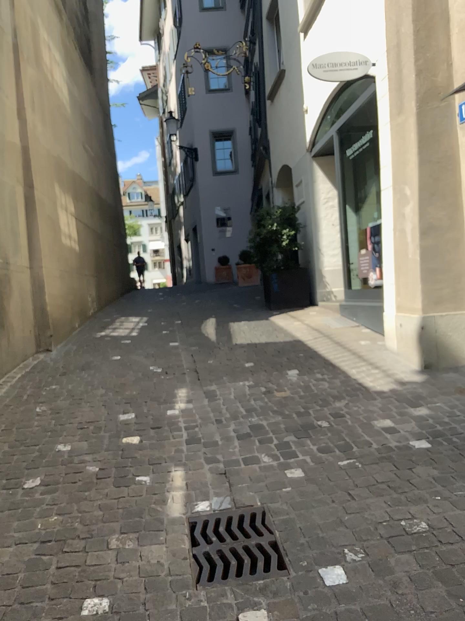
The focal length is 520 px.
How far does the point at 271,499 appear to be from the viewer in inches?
99.6

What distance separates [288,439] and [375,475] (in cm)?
66

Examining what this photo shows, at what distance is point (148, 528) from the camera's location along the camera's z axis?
7.66 feet

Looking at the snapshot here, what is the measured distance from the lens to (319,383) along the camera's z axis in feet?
13.5

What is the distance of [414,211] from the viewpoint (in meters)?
4.27

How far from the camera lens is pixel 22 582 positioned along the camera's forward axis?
2.02 meters

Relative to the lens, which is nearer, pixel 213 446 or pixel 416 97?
pixel 213 446

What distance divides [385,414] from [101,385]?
235cm

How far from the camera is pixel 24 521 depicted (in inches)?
95.9

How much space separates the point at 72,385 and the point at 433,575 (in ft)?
10.9

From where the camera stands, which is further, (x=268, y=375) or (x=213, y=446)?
(x=268, y=375)

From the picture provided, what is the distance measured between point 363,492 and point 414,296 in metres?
2.24

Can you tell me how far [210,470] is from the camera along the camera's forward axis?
286 centimetres

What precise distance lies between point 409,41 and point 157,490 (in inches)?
157

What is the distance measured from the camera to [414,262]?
4.28m

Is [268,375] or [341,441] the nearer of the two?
[341,441]

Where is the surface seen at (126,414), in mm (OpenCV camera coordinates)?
(-774, 763, 3730)

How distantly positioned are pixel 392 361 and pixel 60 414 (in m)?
2.75

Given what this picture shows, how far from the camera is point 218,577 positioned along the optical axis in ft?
6.69

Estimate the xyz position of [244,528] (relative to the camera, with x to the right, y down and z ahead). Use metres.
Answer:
(0.05, 0.99, 2.33)

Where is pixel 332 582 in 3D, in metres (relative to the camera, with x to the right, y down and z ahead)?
(0.36, 1.01, 1.92)
